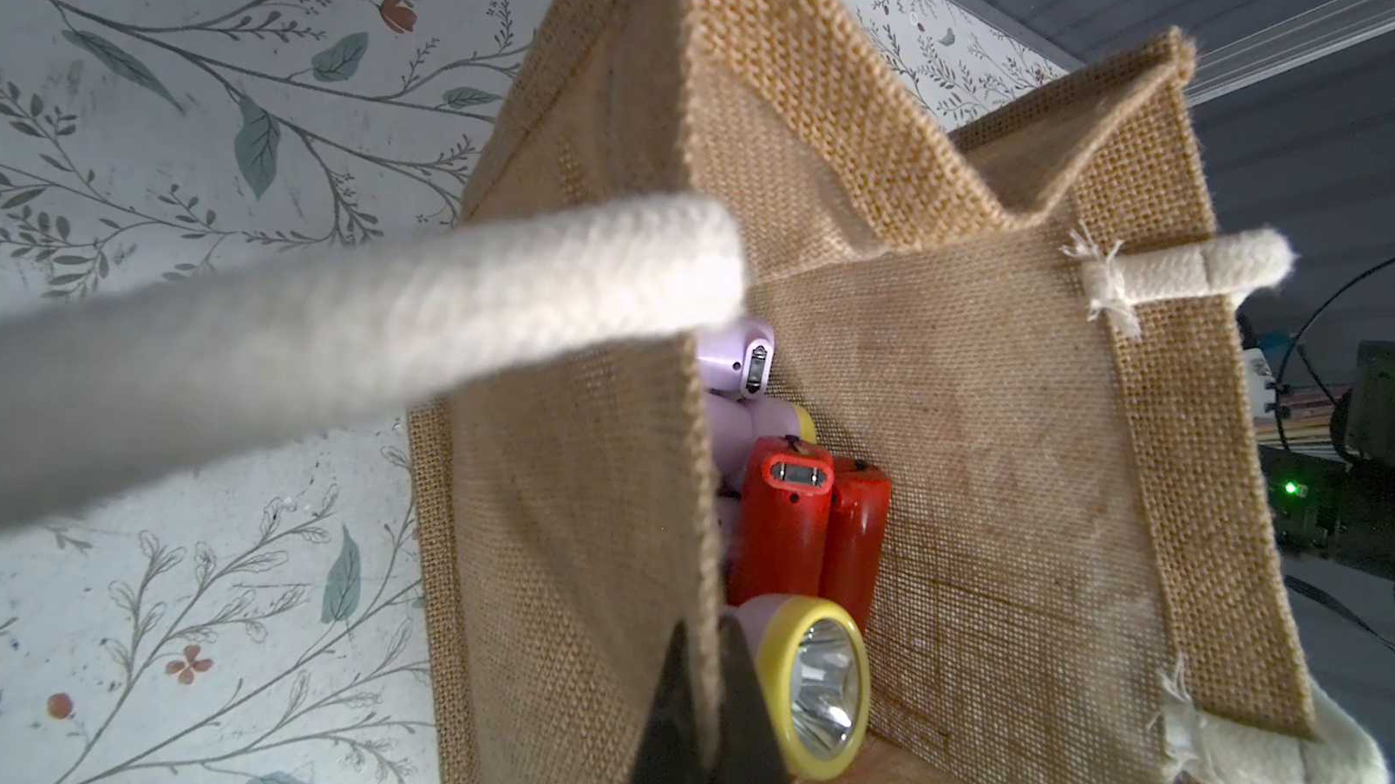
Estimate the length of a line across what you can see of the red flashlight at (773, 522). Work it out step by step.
True size: about 3.7 cm
Edges: (739, 517), (826, 530)
Apparent size = sqrt((826 - 739)^2 + (530 - 517)^2) = 88 px
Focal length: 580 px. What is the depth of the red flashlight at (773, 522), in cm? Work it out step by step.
Depth = focal length * true size / apparent size = 580 * 3.7 / 88 = 24.4 cm
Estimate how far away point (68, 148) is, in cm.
21.7
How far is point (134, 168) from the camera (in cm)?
22.7
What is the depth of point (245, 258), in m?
0.242
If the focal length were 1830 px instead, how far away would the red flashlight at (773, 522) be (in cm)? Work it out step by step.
Depth = focal length * true size / apparent size = 1830 * 3.7 / 88 = 76.9 cm
